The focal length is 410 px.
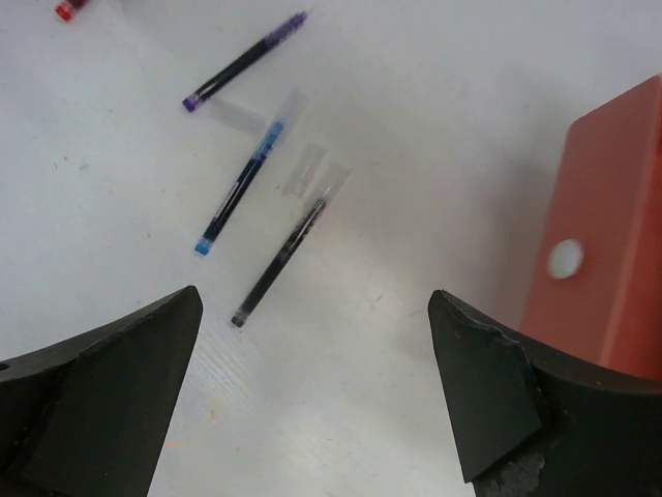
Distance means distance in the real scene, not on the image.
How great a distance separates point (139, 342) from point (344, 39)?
0.942ft

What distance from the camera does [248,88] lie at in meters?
0.302

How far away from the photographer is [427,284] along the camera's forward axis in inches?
12.42

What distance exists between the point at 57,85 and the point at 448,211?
0.302 m

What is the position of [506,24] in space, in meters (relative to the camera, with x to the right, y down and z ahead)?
(0.143, -0.188, 0.327)

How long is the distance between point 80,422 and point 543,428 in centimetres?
8.8

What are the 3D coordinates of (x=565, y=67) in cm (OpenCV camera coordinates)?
(19.4, -15.5, 33.3)

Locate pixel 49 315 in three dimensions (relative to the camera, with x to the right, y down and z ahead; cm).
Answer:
(-19.9, 4.3, 28.2)

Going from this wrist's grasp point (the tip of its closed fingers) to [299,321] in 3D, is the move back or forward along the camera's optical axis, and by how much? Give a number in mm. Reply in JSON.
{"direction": "forward", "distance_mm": 154}

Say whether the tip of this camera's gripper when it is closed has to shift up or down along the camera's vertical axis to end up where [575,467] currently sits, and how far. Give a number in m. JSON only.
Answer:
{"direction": "down", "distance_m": 0.019}

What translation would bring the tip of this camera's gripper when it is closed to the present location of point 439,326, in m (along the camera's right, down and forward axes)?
(0.044, 0.008, -0.009)

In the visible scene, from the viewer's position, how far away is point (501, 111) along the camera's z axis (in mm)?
325

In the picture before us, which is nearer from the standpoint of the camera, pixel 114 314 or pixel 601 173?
pixel 601 173

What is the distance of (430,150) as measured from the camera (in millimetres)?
318

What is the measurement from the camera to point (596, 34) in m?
0.337

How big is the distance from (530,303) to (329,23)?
25.0 centimetres

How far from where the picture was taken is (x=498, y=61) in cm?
32.6

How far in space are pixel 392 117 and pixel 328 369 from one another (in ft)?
0.654

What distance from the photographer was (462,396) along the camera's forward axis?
11.5 centimetres

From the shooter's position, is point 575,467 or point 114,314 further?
point 114,314

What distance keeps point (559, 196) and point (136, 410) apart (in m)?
0.243

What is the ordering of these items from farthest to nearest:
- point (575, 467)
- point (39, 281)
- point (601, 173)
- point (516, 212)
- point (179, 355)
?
point (516, 212)
point (39, 281)
point (601, 173)
point (179, 355)
point (575, 467)

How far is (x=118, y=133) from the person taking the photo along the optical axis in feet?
0.953

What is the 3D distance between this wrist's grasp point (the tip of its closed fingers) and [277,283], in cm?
15.6

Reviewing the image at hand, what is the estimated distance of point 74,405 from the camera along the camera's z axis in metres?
0.078

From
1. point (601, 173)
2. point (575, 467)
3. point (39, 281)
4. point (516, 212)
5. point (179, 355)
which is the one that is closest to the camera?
point (575, 467)

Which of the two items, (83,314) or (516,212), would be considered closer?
(83,314)
